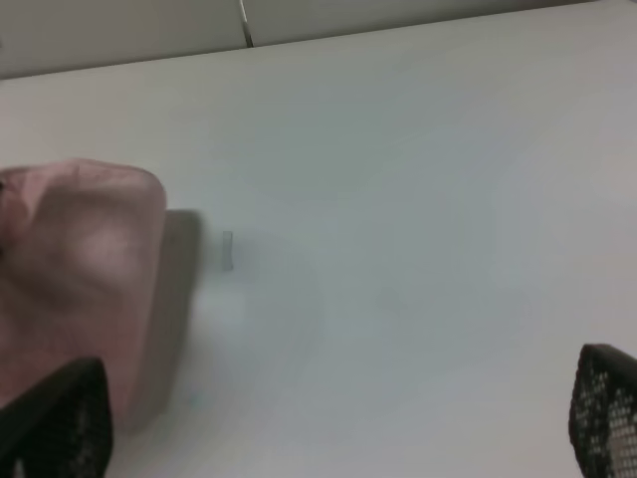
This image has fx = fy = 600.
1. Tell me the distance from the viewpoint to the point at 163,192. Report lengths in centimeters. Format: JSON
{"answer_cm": 46.6}
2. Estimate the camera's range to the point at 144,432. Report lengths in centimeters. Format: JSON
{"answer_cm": 39.8}
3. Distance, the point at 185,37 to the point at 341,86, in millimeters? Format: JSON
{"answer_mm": 181}
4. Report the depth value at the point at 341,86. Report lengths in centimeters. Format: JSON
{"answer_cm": 60.7}
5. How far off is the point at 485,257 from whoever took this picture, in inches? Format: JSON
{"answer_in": 18.0}
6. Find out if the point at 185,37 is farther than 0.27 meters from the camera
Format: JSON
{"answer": true}
